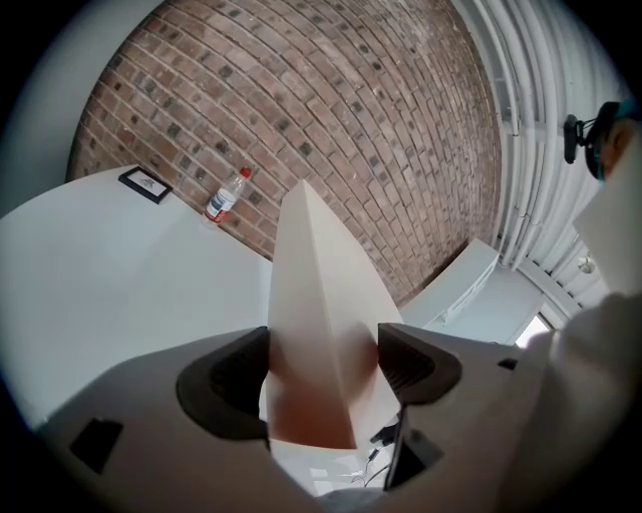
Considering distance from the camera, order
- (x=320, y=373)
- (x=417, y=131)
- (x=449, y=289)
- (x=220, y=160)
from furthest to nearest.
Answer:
(x=449, y=289)
(x=417, y=131)
(x=220, y=160)
(x=320, y=373)

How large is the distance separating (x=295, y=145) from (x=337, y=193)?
0.751 feet

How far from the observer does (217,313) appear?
0.321 metres

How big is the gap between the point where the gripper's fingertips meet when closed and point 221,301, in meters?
0.373

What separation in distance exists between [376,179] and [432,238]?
65.3 cm

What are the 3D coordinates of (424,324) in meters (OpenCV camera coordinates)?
(0.794, 0.545, 0.988)

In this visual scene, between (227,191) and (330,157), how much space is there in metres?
0.354

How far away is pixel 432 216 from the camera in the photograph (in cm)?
77.9

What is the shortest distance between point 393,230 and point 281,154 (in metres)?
0.629

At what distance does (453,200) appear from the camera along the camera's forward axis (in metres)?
0.757

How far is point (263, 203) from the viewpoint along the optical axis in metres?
0.495

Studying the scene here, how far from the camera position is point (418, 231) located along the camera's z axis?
31.90 inches

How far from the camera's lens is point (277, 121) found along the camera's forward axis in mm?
363

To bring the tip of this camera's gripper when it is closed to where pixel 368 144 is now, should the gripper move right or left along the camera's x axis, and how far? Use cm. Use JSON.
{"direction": "right", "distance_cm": 16.1}

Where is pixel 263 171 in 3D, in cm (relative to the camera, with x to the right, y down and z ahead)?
(-19.2, -26.8, 43.7)

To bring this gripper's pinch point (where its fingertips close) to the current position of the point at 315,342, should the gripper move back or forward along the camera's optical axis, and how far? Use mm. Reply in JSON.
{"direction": "back", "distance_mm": 45}

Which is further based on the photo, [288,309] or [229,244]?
[229,244]

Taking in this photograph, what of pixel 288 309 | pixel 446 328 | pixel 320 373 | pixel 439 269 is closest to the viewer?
pixel 320 373

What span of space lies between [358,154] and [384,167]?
132mm

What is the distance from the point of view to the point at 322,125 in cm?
40.3

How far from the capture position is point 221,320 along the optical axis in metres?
0.319

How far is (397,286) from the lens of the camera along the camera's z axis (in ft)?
3.530

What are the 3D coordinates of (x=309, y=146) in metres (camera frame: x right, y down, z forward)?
(-0.043, -0.353, 0.433)

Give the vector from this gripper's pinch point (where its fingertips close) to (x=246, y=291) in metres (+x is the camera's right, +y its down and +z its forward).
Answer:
(-0.246, 0.062, 0.326)

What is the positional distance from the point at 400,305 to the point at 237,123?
1.628 metres

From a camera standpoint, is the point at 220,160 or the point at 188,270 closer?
the point at 188,270
